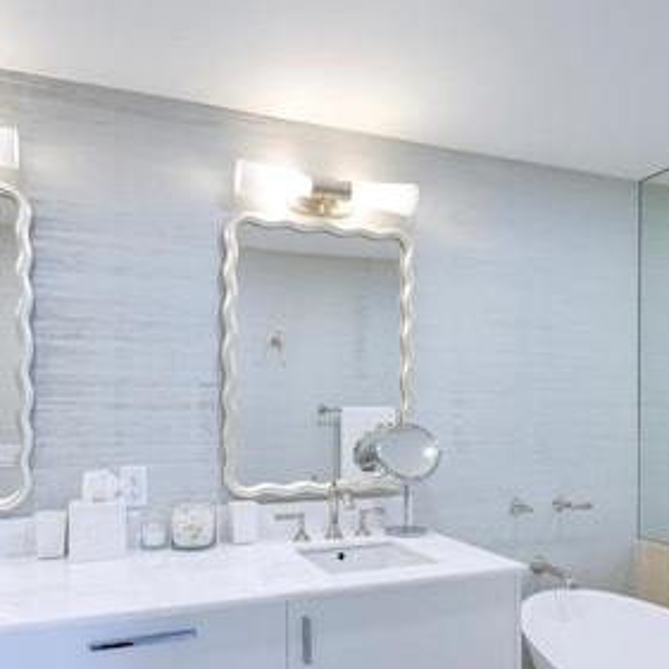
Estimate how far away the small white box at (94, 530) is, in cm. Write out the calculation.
Opposite edges: (97, 501), (97, 560)
True size ≈ 17.4 cm
Size in pixels = 560 − 501 = 59 px
Focal length ≈ 600 px
Depth = focal length × true size ÷ size in pixels = 600 × 17.4 ÷ 59 = 176.9 cm
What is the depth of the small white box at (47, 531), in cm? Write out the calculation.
Opposite edges: (49, 509), (49, 559)
True size ≈ 14.6 cm
Size in pixels = 559 − 509 = 50 px
Depth = focal length × true size ÷ size in pixels = 600 × 14.6 ÷ 50 = 175.2 cm
